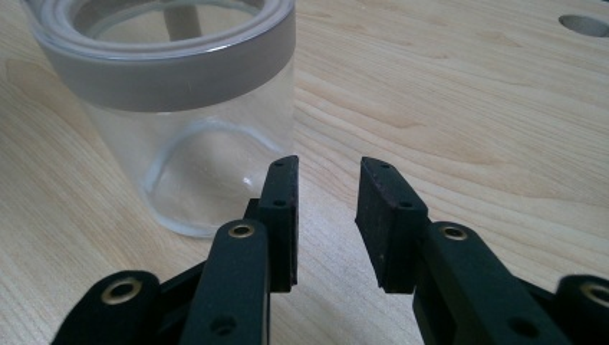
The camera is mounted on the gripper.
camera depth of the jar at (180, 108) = 8.5 cm
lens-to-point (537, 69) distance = 24.9 cm
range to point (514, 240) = 14.9 cm
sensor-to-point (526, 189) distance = 17.0 cm
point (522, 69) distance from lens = 24.9 cm
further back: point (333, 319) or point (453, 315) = point (333, 319)
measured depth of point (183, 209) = 14.1 cm
